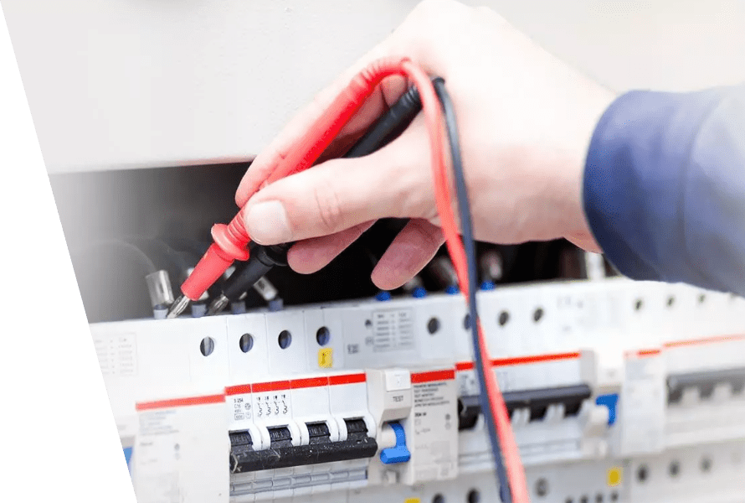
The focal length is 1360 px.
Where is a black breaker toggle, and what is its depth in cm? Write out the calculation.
Pixel: (300, 453)
Opposite edges: (230, 454), (374, 439)
Size in the image = sqrt((374 - 230)^2 + (454 - 439)^2) = 145 px
Real size ≈ 6.6 cm
Depth = focal length * real size / size in the image = 1360 * 6.6 / 145 = 61.9 cm
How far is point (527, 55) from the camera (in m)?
0.537
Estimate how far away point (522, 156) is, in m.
0.523
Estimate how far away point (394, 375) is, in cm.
63.6
